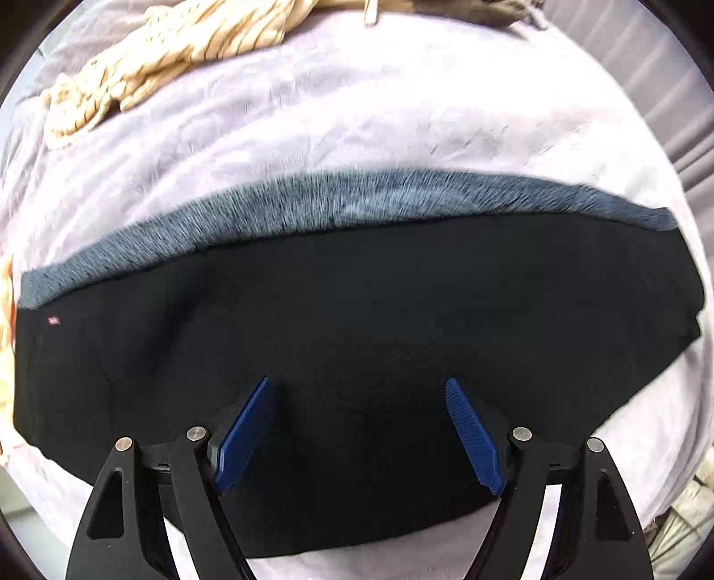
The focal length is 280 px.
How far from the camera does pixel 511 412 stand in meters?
0.12
